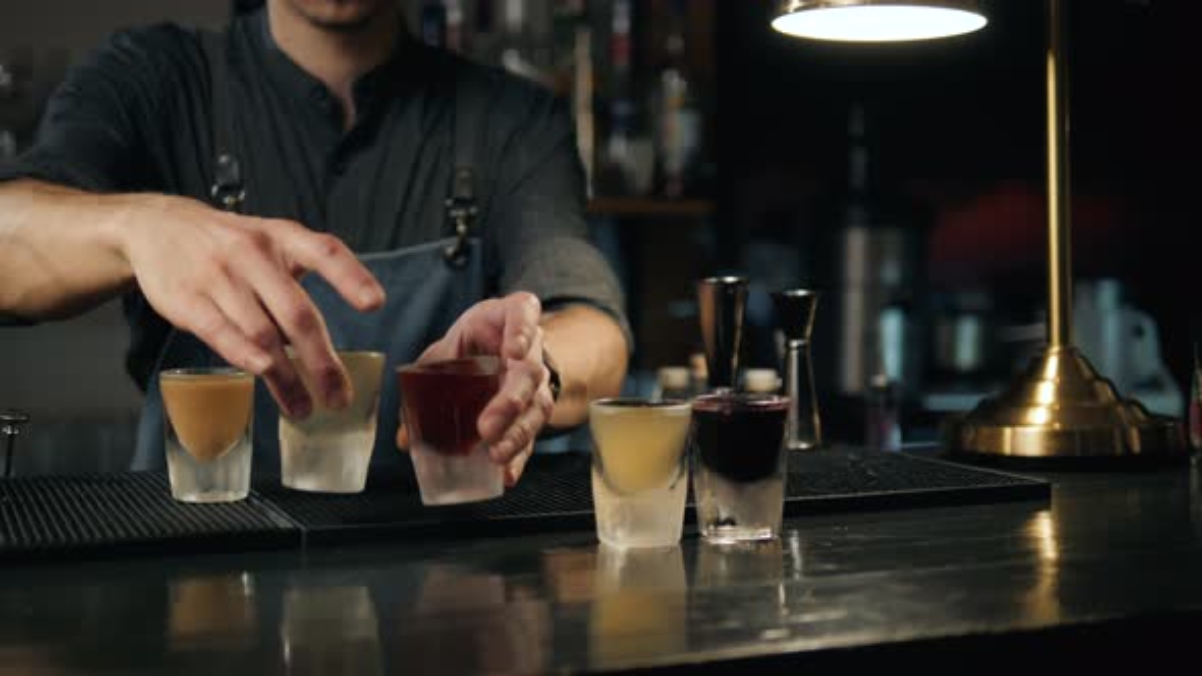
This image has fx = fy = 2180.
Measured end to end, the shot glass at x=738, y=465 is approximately six centimetres.
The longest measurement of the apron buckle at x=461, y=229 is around four centimetres.
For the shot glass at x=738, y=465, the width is four centimetres.
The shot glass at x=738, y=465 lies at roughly ninety-four centimetres from the camera.
